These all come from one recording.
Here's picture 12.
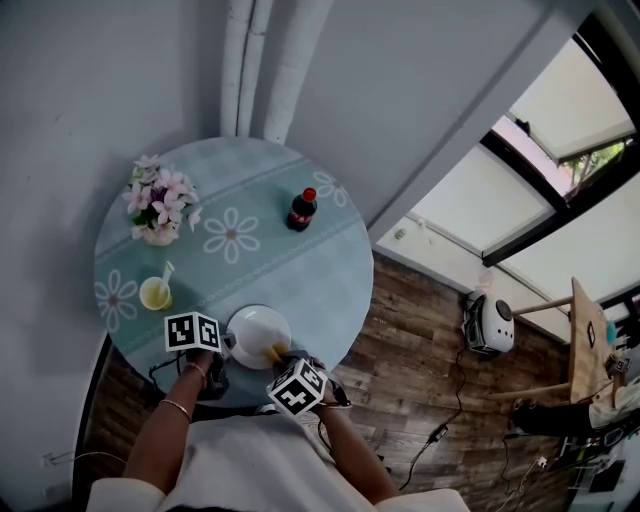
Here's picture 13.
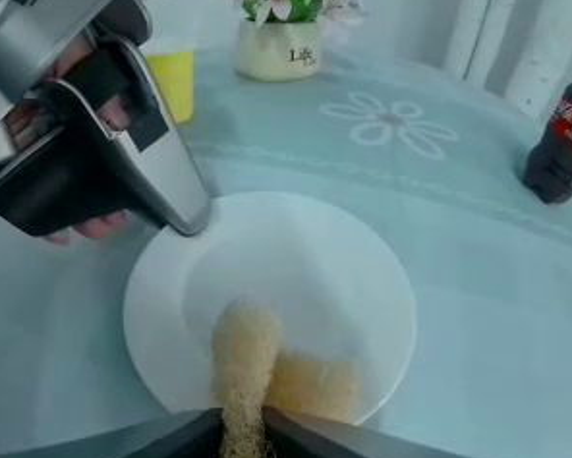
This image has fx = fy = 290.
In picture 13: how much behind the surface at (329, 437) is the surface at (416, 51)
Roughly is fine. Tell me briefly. The surface at (416, 51) is 76 cm farther back.
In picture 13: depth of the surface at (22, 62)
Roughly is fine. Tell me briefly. Around 7 cm.
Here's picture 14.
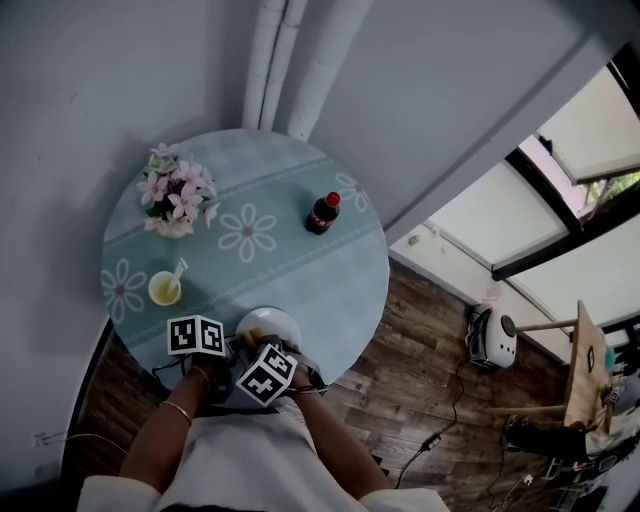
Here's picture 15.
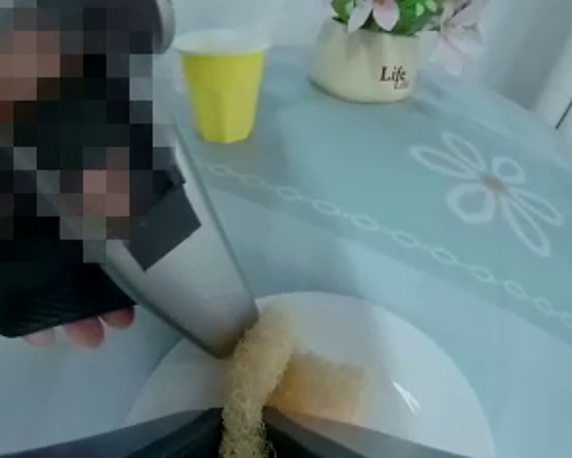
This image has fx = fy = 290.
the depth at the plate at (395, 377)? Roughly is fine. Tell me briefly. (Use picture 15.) 12 cm, roughly.
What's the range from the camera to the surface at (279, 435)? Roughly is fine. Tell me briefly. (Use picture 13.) It's roughly 8 cm from the lens.
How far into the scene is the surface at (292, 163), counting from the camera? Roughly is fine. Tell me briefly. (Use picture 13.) 25 cm, roughly.
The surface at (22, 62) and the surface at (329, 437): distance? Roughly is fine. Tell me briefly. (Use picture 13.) roughly 16 cm
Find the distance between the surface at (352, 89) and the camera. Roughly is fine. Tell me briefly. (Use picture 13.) It's about 39 cm away.
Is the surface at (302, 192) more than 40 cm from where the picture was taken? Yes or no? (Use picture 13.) No.
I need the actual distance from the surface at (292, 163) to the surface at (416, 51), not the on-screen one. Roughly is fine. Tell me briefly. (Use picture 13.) Roughly 87 cm in a straight line.
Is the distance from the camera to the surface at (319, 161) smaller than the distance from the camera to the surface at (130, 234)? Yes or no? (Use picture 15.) No.
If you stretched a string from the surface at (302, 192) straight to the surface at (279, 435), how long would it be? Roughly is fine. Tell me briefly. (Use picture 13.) Best guess: 17 cm.
